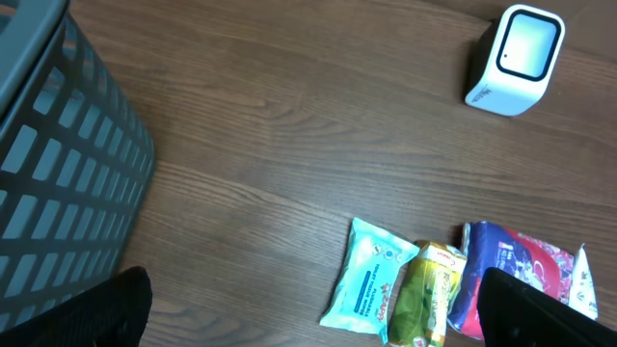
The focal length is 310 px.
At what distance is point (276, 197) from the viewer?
1.353 ft

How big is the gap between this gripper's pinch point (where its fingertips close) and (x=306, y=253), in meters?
0.312

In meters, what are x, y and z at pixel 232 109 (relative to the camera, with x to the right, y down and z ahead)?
(-0.107, -0.090, 0.434)

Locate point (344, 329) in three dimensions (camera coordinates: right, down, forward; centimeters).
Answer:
(4.3, 19.0, 38.4)

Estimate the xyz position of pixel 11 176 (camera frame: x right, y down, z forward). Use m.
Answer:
(-0.160, 0.001, 0.166)

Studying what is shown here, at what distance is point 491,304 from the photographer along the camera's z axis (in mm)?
87

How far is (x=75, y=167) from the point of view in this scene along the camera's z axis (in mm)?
222

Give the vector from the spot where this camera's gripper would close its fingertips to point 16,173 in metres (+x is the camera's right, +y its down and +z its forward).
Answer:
(-0.159, -0.035, 0.074)

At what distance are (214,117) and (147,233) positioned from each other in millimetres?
173

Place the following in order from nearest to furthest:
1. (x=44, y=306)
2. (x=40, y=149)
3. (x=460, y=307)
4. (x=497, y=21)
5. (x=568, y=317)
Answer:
(x=568, y=317) < (x=40, y=149) < (x=44, y=306) < (x=460, y=307) < (x=497, y=21)

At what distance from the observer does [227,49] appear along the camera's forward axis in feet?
1.491

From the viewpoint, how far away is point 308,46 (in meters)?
0.469

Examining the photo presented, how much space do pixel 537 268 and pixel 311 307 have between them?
271 mm

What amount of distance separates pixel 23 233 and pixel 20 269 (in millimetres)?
26

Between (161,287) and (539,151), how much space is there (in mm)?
559

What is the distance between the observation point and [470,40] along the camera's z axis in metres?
0.501

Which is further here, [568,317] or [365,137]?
[365,137]

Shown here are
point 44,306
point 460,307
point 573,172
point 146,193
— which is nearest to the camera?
point 44,306

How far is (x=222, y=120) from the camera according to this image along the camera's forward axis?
16.88 inches

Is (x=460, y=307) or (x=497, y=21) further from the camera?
(x=497, y=21)

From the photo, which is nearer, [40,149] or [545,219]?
[40,149]

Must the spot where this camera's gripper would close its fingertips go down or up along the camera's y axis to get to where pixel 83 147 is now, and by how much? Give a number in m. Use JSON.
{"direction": "up", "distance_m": 0.053}

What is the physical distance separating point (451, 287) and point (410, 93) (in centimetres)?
27.6

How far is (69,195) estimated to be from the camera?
224 mm

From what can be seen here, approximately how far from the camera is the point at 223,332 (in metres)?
0.370

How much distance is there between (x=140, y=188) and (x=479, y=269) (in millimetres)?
406

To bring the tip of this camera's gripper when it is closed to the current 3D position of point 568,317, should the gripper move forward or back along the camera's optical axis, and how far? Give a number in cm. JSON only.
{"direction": "back", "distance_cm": 3.0}
